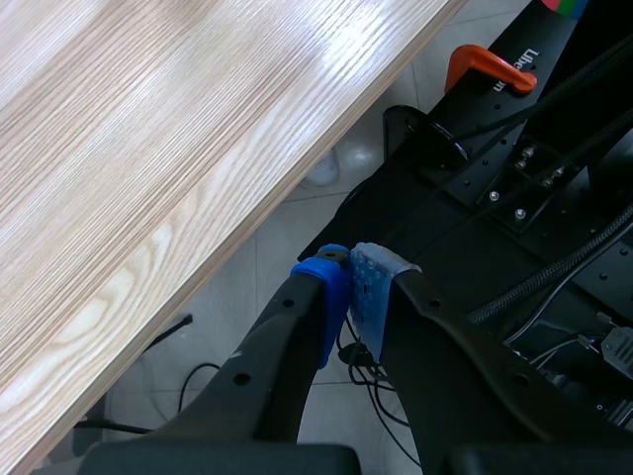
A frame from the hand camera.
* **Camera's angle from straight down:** 22 degrees
